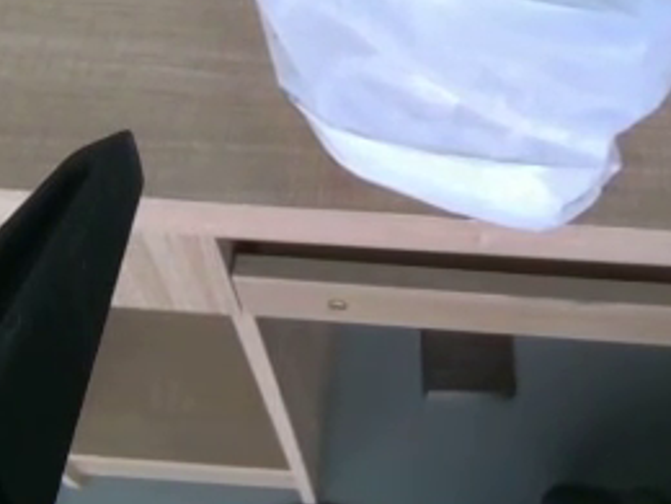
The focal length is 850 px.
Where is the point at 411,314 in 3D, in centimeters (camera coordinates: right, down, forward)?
(4.3, 3.4, 46.3)

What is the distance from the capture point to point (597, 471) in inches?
38.22

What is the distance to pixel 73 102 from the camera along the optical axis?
380 mm

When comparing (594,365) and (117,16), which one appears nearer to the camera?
(117,16)

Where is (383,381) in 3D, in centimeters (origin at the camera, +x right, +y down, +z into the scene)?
(6.2, 15.7, 103.8)

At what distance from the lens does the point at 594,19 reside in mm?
263

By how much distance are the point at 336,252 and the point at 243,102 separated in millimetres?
100

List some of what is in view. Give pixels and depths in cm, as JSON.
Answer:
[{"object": "bag", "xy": [440, 47], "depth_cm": 27.2}]

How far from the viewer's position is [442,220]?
342 millimetres

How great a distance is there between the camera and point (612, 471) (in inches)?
38.18

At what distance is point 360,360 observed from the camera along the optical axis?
1053 millimetres

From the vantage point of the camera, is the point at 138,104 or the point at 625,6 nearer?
the point at 625,6

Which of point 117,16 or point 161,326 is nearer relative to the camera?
point 117,16

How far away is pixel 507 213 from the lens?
1.017ft

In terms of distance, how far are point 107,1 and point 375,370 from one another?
2.328 feet

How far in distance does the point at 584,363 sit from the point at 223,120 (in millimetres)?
779

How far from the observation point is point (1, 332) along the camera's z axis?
91 mm

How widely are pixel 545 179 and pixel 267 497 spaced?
29.88 inches
